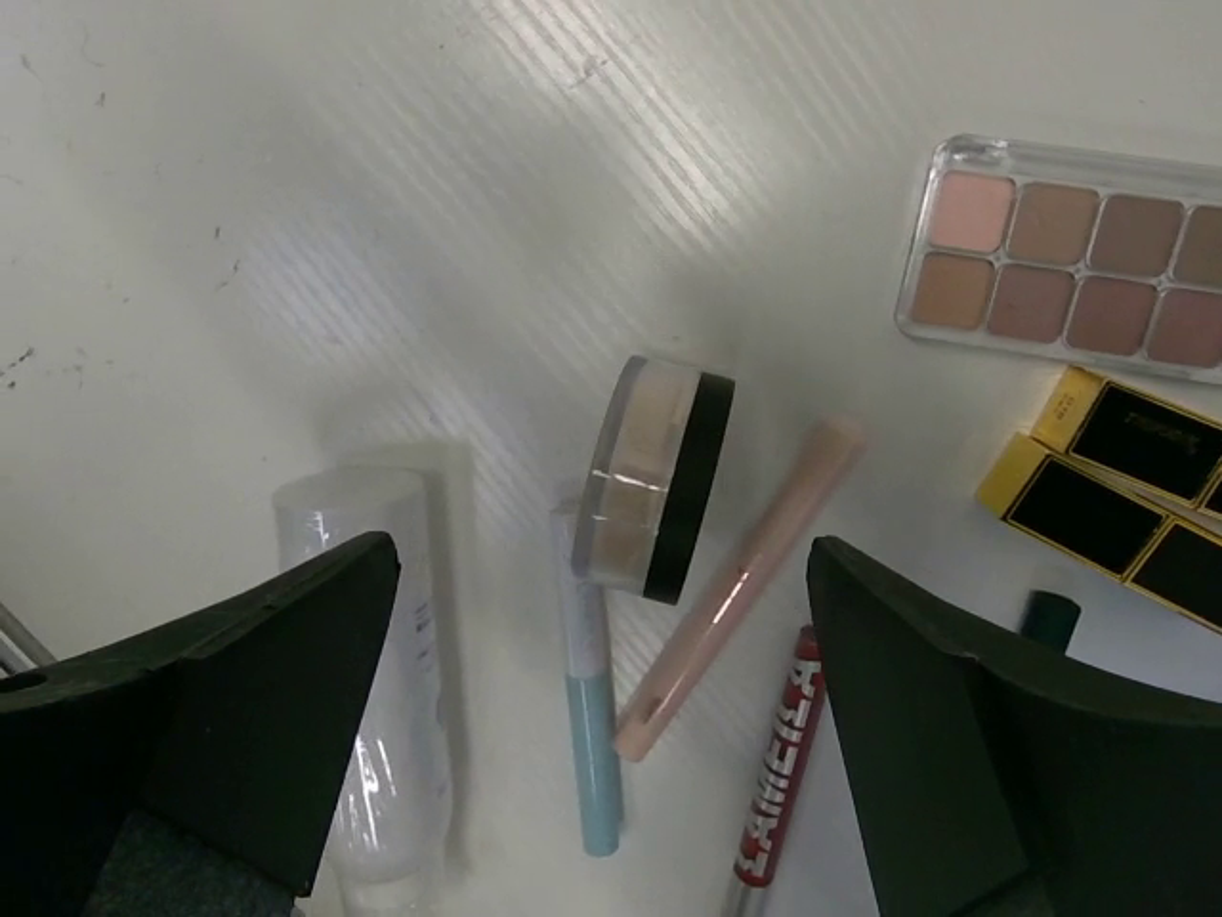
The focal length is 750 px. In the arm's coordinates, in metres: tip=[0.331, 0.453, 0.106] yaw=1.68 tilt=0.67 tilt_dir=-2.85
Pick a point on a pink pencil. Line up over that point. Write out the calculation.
Pink pencil: pixel (833, 444)
Where the gripper would land: (620, 509)
Offset right in the image ≈ 0.055 m
Offset up in the image ≈ 0.006 m
Image right, in the arm's axes = (cos(yaw), sin(yaw)) = (cos(1.68), sin(1.68)) = (-0.109, 0.994)
Image up, in the arm's axes = (-sin(yaw), cos(yaw)) = (-0.994, -0.109)
Move = offset right × image right + offset up × image up = 0.055 × (-0.109, 0.994) + 0.006 × (-0.994, -0.109) = (-0.012, 0.054) m
New position = tip + move = (0.331, 0.453) + (-0.012, 0.054) = (0.319, 0.507) m
Length of the move = √((-0.012)² + 0.054²) = 0.055 m
Already lined up (within 0.02 m)? 0.055 ≥ 0.02, so no
